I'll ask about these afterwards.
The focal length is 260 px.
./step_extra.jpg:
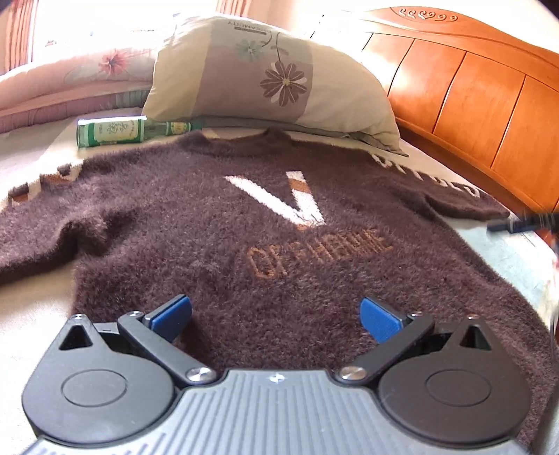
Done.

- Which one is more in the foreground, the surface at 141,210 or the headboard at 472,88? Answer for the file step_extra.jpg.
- The surface at 141,210.
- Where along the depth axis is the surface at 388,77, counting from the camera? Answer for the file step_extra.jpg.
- 90.7 cm.
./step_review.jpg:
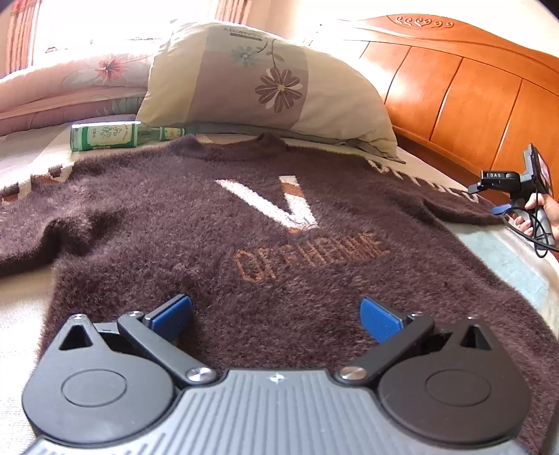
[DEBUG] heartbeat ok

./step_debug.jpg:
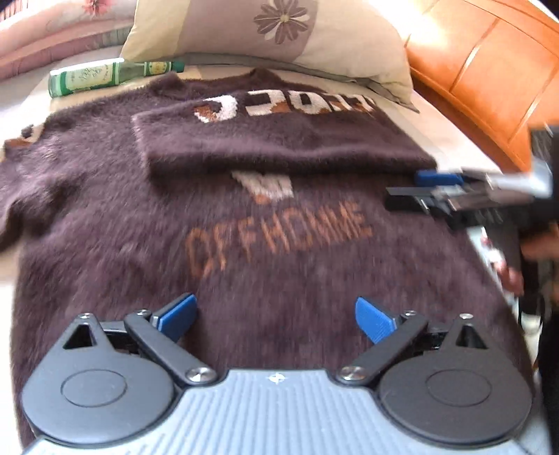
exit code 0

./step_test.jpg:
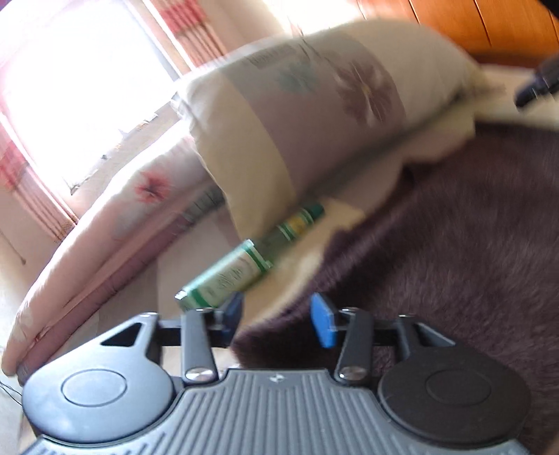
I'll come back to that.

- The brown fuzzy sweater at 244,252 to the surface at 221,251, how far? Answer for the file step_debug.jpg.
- 1.5 cm.
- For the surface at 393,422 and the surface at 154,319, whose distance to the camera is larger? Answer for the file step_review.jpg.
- The surface at 154,319.
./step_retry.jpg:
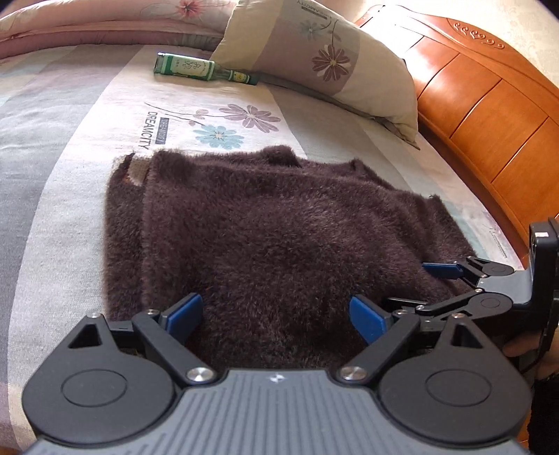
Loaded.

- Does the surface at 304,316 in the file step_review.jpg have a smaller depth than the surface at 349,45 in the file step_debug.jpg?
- Yes.
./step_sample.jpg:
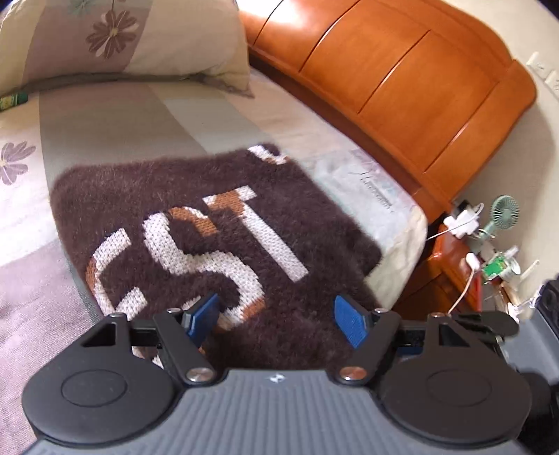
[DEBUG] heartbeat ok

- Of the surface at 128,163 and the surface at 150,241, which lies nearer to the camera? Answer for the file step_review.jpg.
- The surface at 150,241.
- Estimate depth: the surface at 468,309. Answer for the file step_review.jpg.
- 19.1 cm.
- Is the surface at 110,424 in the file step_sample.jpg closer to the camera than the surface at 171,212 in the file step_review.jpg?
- Yes.
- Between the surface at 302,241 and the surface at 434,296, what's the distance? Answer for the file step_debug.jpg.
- 12.0 cm.
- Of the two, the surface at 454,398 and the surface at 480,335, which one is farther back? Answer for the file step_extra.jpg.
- The surface at 480,335.
